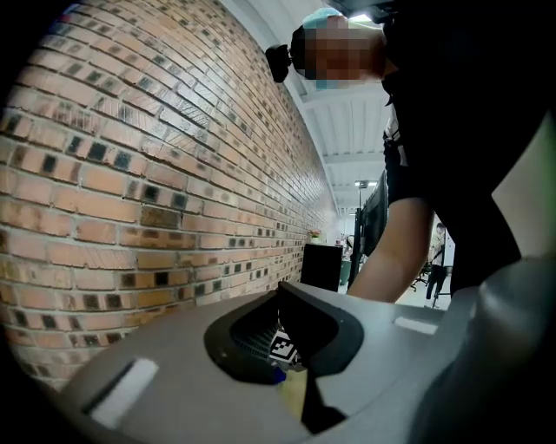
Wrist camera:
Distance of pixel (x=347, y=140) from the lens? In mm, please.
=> Approx. 2168 mm.
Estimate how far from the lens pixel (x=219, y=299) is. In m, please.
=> Approx. 0.49 m.
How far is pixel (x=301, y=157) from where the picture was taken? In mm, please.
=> Approx. 1304 mm.
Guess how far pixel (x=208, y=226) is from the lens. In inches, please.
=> Approx. 18 in.
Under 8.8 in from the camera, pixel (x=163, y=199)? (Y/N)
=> N.
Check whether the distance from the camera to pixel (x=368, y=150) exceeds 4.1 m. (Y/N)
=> N.
